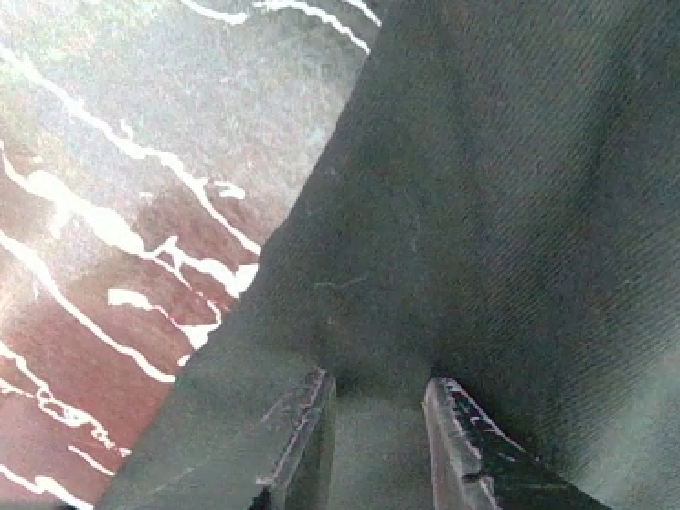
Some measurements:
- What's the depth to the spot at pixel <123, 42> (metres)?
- About 0.132 m from the camera.
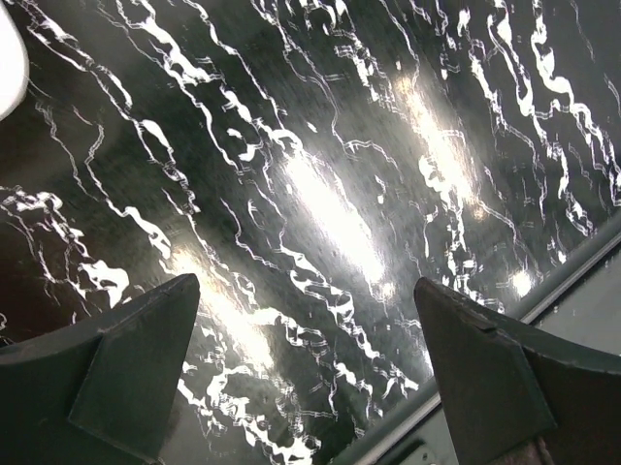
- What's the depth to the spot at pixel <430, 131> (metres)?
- About 0.370 m from the camera.
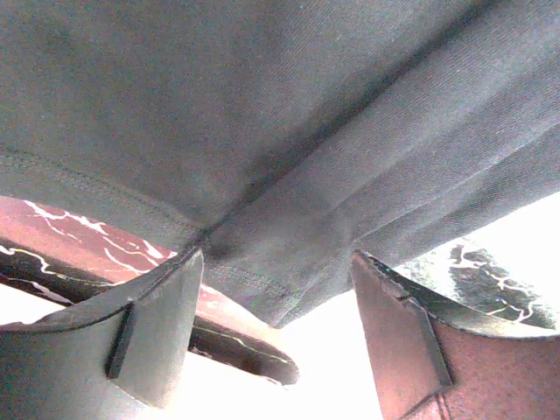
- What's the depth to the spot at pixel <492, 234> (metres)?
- About 0.158 m from the camera.
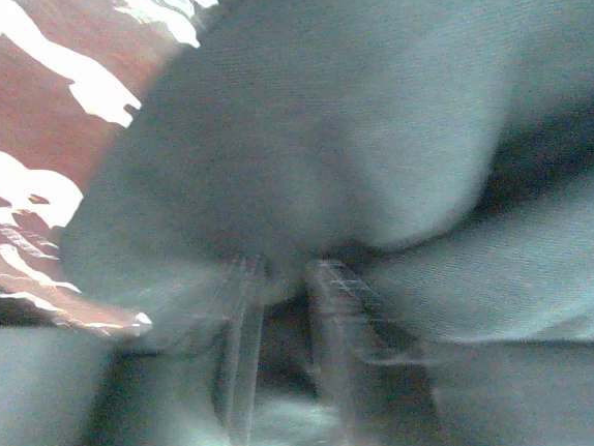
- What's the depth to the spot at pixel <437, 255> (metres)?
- About 0.136 m from the camera.
